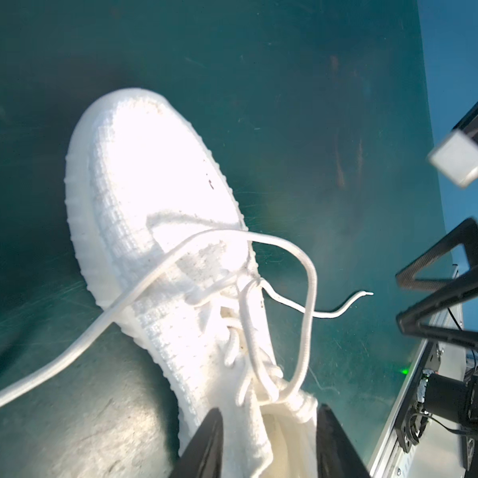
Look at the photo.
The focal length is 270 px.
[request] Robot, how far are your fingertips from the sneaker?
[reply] 10 cm in a straight line.
